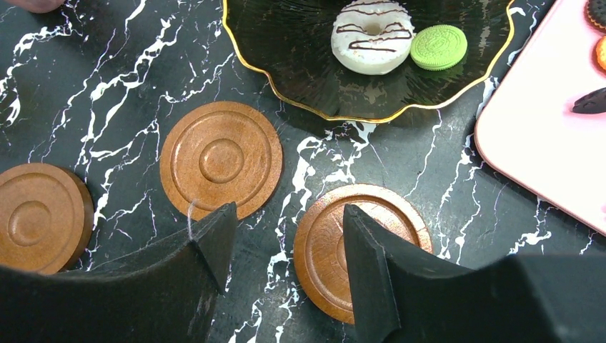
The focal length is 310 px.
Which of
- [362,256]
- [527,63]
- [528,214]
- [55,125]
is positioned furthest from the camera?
[55,125]

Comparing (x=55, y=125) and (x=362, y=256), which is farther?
(x=55, y=125)

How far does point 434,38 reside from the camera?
0.857ft

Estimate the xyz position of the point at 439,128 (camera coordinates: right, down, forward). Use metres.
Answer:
(0.118, -0.040, 0.270)

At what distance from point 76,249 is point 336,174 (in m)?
0.233

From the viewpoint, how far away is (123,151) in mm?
290

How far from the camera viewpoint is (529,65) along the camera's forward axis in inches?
10.70

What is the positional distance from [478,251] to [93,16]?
0.435 meters

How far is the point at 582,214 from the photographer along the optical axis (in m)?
0.239

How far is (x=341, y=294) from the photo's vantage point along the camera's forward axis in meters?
0.240

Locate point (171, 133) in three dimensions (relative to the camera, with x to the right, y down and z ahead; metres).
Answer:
(-0.119, -0.037, 0.278)

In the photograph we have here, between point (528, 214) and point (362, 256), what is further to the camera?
point (528, 214)

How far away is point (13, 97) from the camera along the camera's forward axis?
1.019 ft

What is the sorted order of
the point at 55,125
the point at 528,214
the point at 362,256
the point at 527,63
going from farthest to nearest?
the point at 55,125
the point at 527,63
the point at 528,214
the point at 362,256

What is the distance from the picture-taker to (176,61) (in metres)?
0.304

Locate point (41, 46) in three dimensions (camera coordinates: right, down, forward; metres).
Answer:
(-0.274, -0.134, 0.320)

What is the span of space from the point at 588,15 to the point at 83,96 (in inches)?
18.79

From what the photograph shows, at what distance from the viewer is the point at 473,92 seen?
27.4 cm

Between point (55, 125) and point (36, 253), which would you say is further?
point (55, 125)

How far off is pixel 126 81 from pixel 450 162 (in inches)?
12.37

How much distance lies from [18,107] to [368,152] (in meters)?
0.348

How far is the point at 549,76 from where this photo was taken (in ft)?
0.880

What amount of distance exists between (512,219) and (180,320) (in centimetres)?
26.4
